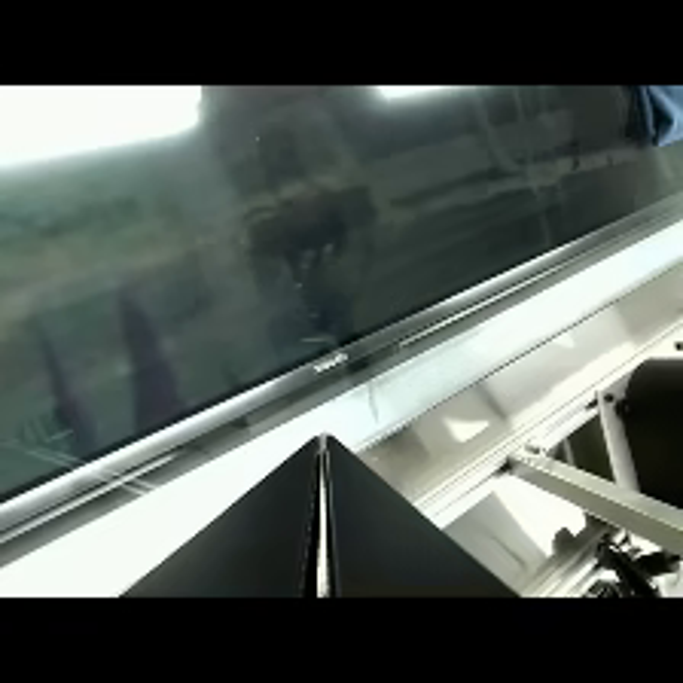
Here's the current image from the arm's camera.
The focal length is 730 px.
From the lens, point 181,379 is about 0.425 meters away.
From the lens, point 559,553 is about 0.612 meters away.
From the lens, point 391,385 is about 0.507 meters away.
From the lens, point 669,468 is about 0.616 meters away.
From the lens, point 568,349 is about 0.623 meters away.
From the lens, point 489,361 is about 0.564 meters away.
